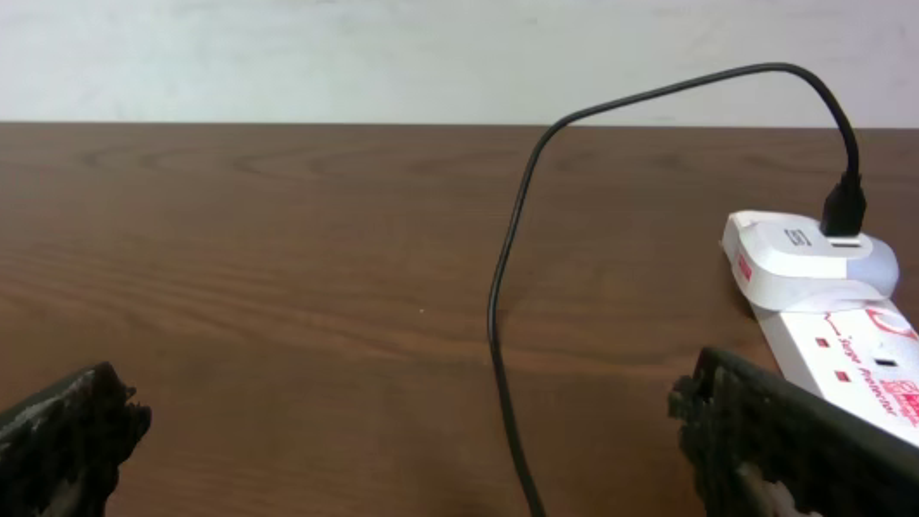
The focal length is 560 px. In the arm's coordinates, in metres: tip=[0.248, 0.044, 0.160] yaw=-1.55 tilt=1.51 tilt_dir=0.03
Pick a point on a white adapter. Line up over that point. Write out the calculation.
White adapter: at (816, 280)
Where the gripper would land: below the image
Error right in the image: about 0.205 m
Error up in the image: about 0.167 m
Image right, in the arm's axes = (cos(yaw), sin(yaw)) = (cos(-1.55), sin(-1.55)) = (0.021, -1.000)
Image up, in the arm's axes = (-sin(yaw), cos(yaw)) = (1.000, 0.021)
Move = error right * image right + error up * image up = 0.205 * (0.021, -1.000) + 0.167 * (1.000, 0.021) = (0.171, -0.201) m
Target = tip + move = (0.248, 0.044) + (0.171, -0.201) = (0.419, -0.157) m
Length of the move = sqrt(0.171^2 + (-0.201)^2) = 0.264 m
Lined up to begin with (within 0.02 m)? 0.264 >= 0.02, so no
